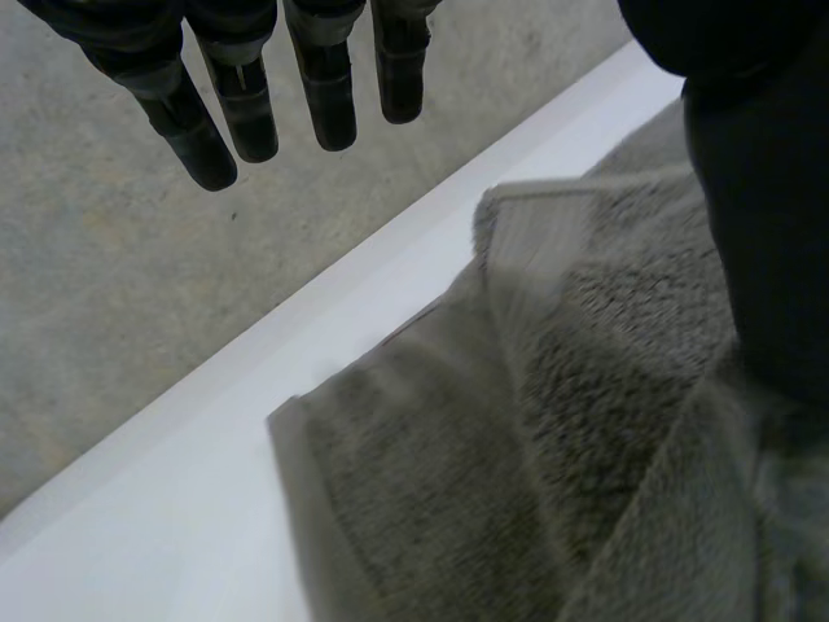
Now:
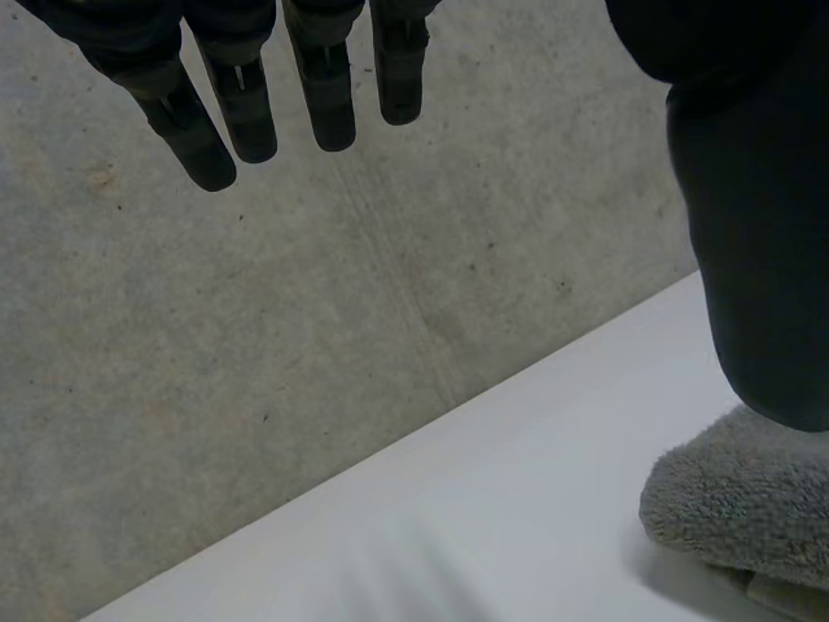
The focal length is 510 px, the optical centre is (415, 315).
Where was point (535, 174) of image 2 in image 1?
out of view
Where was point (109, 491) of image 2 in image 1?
[75, 318]
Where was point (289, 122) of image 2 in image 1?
out of view
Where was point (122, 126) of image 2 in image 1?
out of view
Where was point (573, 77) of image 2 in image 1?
out of view
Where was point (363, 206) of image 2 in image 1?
out of view
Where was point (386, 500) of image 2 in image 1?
[391, 254]
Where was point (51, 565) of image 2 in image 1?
[33, 404]
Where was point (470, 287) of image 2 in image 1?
[433, 46]
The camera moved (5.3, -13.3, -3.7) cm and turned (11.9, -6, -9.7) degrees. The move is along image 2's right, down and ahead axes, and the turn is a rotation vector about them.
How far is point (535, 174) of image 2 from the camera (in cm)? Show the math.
In image 1: out of view, so can't triangulate
Estimated depth ≈ 68.4 cm
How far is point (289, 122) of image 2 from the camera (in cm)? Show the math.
In image 1: out of view, so can't triangulate
Estimated depth ≈ 58.7 cm
